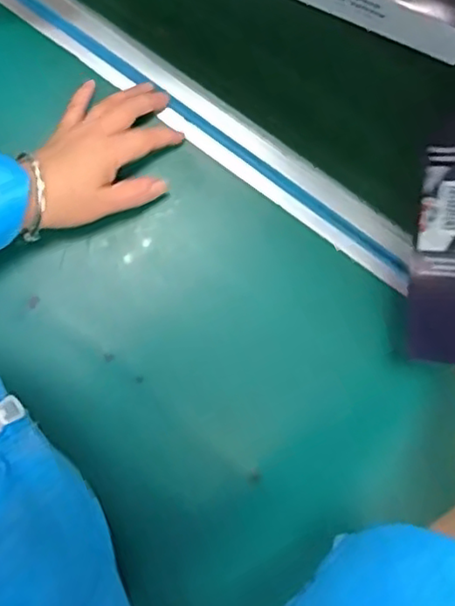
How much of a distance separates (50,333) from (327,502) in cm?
24.7

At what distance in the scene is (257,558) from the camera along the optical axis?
1.739 feet

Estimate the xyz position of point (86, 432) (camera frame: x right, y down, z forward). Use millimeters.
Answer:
(-112, 97, 530)

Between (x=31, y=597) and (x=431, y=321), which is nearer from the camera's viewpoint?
(x=31, y=597)

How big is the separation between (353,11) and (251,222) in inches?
7.72

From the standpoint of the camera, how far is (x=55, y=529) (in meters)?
0.264

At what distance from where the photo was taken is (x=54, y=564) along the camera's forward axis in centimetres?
25.2

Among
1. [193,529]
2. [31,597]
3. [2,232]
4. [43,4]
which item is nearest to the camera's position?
[31,597]

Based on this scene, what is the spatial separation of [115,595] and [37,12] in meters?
0.412

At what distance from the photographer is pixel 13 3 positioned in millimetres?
466

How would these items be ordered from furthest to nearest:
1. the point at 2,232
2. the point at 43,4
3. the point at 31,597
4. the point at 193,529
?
the point at 193,529 > the point at 43,4 > the point at 2,232 > the point at 31,597

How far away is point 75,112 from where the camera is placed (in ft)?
1.557

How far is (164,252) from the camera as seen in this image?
51.1 cm

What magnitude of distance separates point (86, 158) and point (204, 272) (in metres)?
0.138

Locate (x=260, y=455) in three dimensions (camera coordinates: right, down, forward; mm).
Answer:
(24, 114, 546)

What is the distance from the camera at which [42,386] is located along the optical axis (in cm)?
51.3

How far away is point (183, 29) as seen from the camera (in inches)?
20.23

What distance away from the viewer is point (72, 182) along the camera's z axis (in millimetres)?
437

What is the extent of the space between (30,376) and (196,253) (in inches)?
6.32

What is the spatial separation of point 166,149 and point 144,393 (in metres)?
0.197

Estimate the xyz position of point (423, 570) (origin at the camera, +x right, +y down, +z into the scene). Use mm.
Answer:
(100, 132, 376)

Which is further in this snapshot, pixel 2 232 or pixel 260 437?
pixel 260 437
